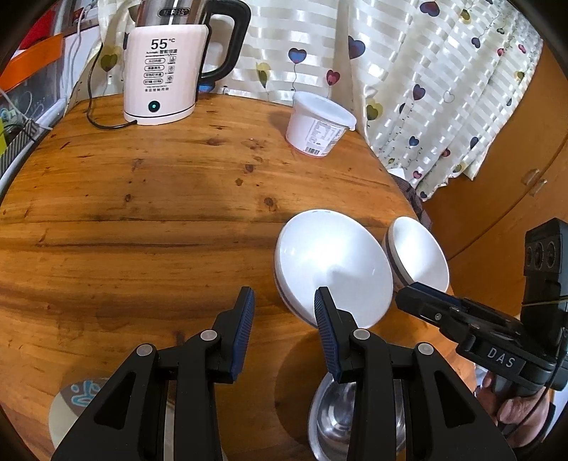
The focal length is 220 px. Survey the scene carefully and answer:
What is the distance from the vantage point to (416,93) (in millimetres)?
532

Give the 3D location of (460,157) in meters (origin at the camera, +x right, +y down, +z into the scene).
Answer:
(0.723, -0.324, 0.615)

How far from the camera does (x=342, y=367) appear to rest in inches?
2.52

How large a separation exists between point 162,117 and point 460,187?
3.579 feet

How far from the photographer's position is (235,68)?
1.210ft

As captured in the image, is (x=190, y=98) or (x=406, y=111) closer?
(x=190, y=98)

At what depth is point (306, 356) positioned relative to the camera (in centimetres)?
17.7

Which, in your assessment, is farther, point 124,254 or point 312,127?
point 312,127

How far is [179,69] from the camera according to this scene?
0.753 ft

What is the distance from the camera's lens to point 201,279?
185 millimetres

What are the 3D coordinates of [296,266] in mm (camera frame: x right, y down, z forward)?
(11, 21, 158)

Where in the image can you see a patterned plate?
[78,408]

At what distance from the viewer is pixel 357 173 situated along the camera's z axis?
0.388 metres

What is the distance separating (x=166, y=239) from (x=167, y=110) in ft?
0.785

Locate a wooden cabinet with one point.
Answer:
(504, 170)

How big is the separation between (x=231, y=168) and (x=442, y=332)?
293 mm

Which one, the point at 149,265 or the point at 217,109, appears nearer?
the point at 149,265

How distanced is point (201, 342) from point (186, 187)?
0.208 meters

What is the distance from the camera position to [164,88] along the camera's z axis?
0.794ft
